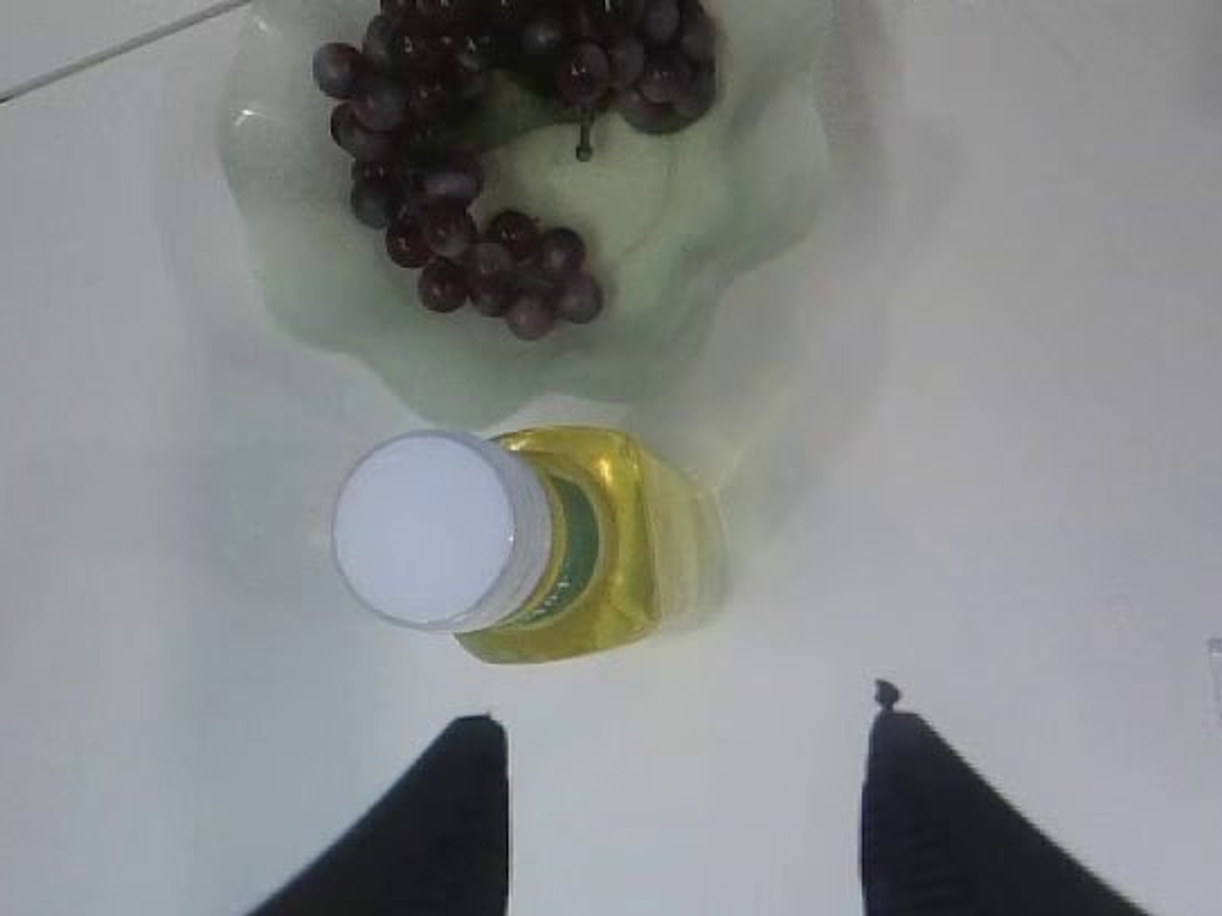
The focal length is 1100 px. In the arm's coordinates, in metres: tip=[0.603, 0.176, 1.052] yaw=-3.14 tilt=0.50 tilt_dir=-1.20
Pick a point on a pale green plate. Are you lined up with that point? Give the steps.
Pale green plate: at (685, 212)
Going straight down, the gripper lands at: (824, 668)
Gap right in the image ≈ -0.053 m
Gap up in the image ≈ 0.172 m
Image right, in the arm's axes = (cos(yaw), sin(yaw)) = (cos(-3.14), sin(-3.14)) = (-1.000, -0.002)
Image up, in the arm's axes = (-sin(yaw), cos(yaw)) = (0.002, -1.000)
Move = gap right · image right + gap up · image up = -0.053 · (-1.000, -0.002) + 0.172 · (0.002, -1.000) = (0.053, -0.172) m
New position = tip + move = (0.603, 0.176) + (0.053, -0.172) = (0.656, 0.004) m
Distance to move = √(0.053² + (-0.172)²) = 0.180 m
Lined up (within 0.02 m)? 0.180 ≥ 0.02, so no
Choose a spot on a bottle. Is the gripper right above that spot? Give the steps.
Bottle: at (538, 545)
Going straight down, the gripper lands at: (824, 668)
Gap right in the image ≈ -0.048 m
Gap up in the image ≈ 0.033 m
Image right, in the arm's axes = (cos(yaw), sin(yaw)) = (cos(-3.14), sin(-3.14)) = (-1.000, -0.002)
Image up, in the arm's axes = (-sin(yaw), cos(yaw)) = (0.002, -1.000)
Move = gap right · image right + gap up · image up = -0.048 · (-1.000, -0.002) + 0.033 · (0.002, -1.000) = (0.048, -0.033) m
New position = tip + move = (0.603, 0.176) + (0.048, -0.033) = (0.651, 0.143) m
Distance to move = √(0.048² + (-0.033)²) = 0.058 m
Lined up (within 0.02 m)? 0.058 ≥ 0.02, so no
